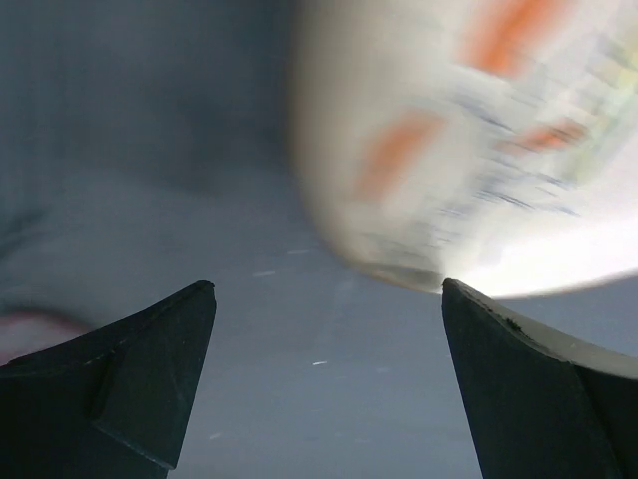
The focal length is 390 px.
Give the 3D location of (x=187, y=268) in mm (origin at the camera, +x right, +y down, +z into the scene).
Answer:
(-64, 14, 191)

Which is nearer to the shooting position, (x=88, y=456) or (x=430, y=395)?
(x=88, y=456)

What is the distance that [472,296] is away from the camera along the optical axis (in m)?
0.12

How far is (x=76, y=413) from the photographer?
70mm

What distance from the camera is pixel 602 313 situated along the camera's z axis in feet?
0.67

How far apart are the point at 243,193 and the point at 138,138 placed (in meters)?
0.05

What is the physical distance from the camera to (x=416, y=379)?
0.23m

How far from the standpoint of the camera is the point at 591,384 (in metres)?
0.06

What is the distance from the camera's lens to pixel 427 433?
251mm

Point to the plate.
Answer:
(469, 129)

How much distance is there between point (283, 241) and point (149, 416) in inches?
3.96

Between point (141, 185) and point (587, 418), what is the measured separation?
171 mm

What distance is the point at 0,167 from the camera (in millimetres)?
167

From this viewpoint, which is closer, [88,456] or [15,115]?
[88,456]

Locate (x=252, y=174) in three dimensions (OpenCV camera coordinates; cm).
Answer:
(-2.9, -2.8, 16.9)

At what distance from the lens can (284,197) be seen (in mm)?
174

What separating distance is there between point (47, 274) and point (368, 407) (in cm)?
19.1

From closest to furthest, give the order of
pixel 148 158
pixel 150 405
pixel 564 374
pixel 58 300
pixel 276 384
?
pixel 564 374, pixel 150 405, pixel 148 158, pixel 58 300, pixel 276 384
